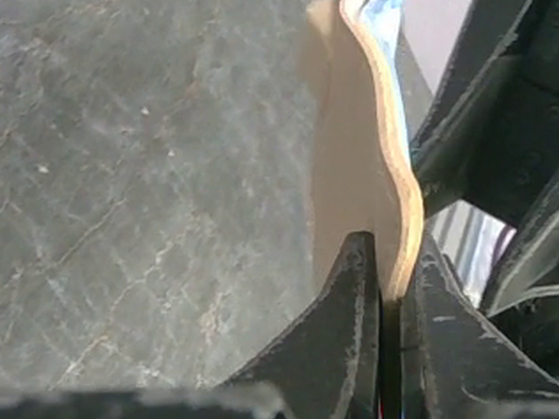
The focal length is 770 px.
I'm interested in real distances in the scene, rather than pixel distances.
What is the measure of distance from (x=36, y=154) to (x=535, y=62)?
19.4 centimetres

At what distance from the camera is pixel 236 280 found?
0.40 metres

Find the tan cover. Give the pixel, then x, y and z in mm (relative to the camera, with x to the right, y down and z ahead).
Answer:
(363, 124), at (16, -16, 139)

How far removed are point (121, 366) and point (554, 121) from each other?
0.639 ft

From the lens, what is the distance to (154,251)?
356mm

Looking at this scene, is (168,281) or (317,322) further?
(168,281)

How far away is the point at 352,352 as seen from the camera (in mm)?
90

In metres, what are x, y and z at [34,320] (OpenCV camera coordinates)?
(-0.086, 0.039, 0.296)

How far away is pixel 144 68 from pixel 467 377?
32.6cm

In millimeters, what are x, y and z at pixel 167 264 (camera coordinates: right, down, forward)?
(-49, 24, 360)

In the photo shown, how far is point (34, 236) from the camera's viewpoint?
1.000 feet

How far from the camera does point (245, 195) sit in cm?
42.6

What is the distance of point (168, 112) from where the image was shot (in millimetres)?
389

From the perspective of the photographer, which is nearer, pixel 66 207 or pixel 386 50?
pixel 386 50

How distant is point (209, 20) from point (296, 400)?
388 mm

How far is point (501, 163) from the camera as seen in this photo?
0.866 feet

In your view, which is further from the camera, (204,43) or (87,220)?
(204,43)

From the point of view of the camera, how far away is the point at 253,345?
0.40 m
